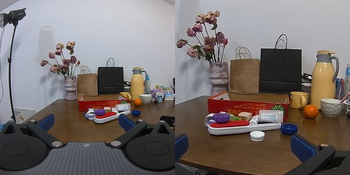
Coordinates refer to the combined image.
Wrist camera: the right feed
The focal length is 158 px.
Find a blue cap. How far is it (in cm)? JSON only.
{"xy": [289, 128], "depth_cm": 47.1}
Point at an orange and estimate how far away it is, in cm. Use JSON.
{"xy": [310, 111], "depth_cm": 59.7}
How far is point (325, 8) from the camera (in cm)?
84.3
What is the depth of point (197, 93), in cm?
121.8
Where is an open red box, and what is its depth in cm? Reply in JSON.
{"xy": [248, 106], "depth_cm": 61.1}
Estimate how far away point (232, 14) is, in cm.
103.4
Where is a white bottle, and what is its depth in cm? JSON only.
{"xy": [270, 116], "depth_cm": 52.4}
